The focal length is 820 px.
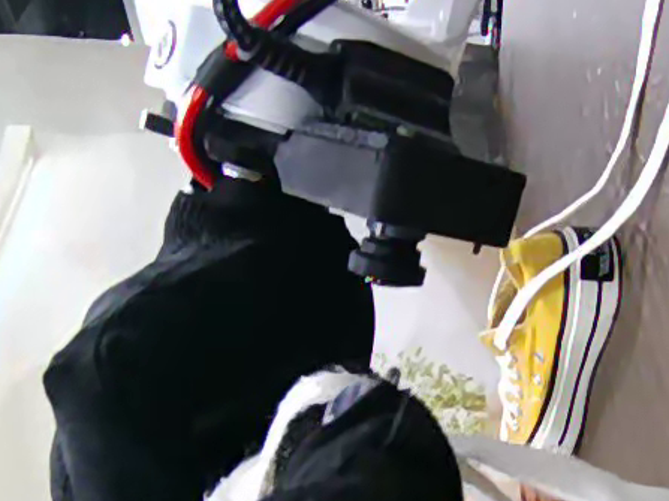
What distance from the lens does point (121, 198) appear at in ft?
2.701

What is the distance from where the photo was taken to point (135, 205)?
815mm

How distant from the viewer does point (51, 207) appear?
0.825 m

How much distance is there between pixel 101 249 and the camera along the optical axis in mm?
785

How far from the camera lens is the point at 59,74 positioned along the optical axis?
0.957 metres

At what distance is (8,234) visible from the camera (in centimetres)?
80.7

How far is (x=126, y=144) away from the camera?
876mm

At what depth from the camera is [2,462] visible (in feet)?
2.134

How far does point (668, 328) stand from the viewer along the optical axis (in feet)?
1.149
